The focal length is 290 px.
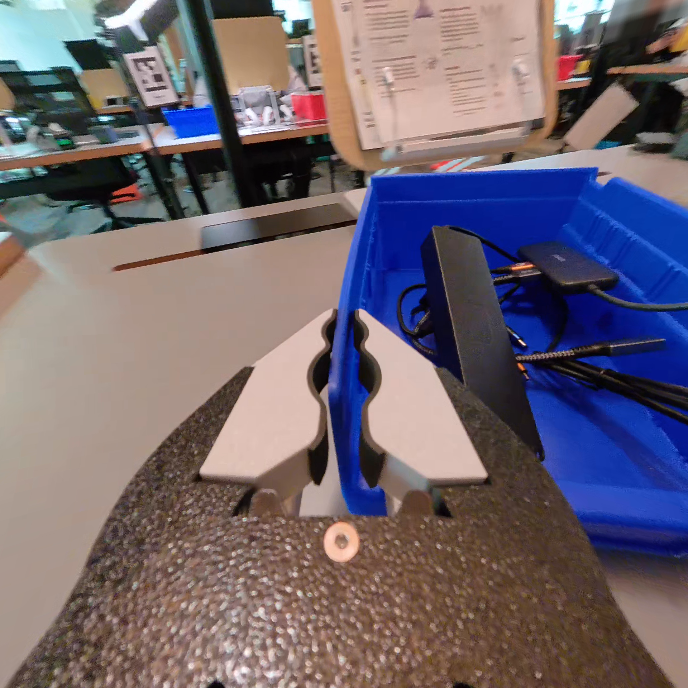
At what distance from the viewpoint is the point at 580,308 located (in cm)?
25.6

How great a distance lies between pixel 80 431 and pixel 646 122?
162.19 inches

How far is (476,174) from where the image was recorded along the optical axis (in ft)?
0.93

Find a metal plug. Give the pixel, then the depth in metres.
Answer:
(632, 344), 0.178 metres

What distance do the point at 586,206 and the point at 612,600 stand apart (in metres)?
0.33

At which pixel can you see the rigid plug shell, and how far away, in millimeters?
[610,348], 181 millimeters

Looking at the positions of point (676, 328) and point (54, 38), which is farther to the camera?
point (54, 38)

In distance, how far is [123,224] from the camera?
215.4 cm

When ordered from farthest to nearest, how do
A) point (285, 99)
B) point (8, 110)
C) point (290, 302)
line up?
point (285, 99) > point (8, 110) > point (290, 302)

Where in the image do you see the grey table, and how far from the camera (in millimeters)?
(130, 353), 275 millimeters

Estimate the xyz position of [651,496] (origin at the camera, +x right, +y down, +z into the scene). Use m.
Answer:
(0.123, 0.061, 0.116)

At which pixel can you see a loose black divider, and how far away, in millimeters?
(473, 324), 180 millimeters

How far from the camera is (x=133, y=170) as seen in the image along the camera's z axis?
5.647 feet

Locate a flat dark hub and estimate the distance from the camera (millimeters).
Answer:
(565, 266), 236 millimeters

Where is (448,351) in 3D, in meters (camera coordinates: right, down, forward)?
(0.064, 0.005, 0.178)

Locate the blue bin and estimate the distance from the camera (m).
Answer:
[618,495], 0.116 m

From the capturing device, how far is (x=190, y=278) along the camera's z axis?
0.38 metres

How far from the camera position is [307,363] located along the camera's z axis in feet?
0.32

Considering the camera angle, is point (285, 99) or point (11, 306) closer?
point (11, 306)

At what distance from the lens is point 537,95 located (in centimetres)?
41.1

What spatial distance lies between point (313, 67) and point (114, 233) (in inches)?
94.30

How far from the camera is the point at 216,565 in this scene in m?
0.05

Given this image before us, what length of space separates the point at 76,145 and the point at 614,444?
76.31 inches
